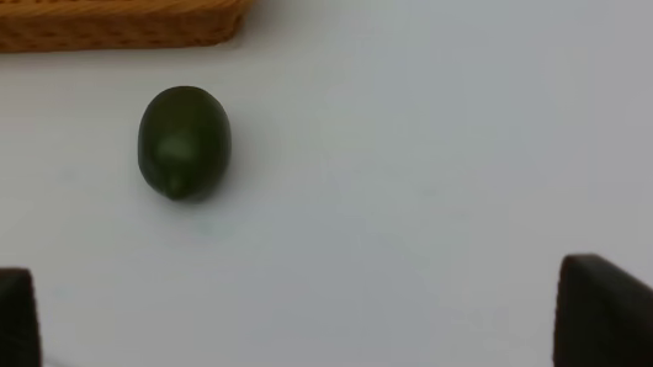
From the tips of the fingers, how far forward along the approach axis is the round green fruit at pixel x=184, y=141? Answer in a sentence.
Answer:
I'd say 27.9 cm.
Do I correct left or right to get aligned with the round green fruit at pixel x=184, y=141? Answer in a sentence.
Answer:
That's left.
